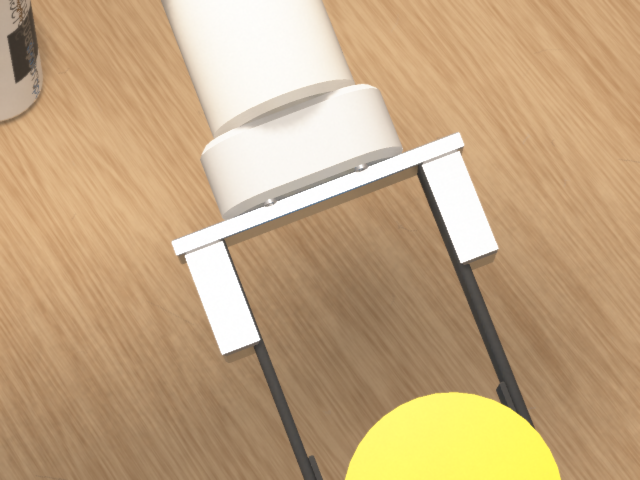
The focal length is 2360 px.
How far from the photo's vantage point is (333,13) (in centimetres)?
126.7

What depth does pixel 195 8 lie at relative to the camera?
0.826 metres

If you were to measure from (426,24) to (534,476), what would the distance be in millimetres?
565

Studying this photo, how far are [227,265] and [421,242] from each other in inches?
14.81

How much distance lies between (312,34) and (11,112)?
425mm

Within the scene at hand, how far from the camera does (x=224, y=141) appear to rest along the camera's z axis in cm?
82.2

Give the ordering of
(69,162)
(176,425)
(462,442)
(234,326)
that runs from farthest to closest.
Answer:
(69,162)
(176,425)
(234,326)
(462,442)

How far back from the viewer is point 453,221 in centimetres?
82.2

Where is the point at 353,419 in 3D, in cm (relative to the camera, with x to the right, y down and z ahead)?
(1.6, 8.6, 113.3)

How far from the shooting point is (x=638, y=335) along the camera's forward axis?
115.8cm

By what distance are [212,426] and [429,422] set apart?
1.338 ft

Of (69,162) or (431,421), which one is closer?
(431,421)

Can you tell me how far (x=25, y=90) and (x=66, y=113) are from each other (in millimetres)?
28

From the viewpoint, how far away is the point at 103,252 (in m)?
1.184

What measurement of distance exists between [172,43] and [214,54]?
43.6cm

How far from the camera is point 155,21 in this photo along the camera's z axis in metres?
1.264

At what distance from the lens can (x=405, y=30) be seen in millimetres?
1260

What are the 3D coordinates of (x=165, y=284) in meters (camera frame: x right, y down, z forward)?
(-0.077, 0.022, 1.174)

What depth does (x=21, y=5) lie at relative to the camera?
1.166 metres

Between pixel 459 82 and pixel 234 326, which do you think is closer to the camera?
pixel 234 326

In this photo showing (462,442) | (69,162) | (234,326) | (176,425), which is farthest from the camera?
(69,162)

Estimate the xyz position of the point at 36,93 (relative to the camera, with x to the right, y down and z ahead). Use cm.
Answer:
(-14.7, -7.6, 122.7)
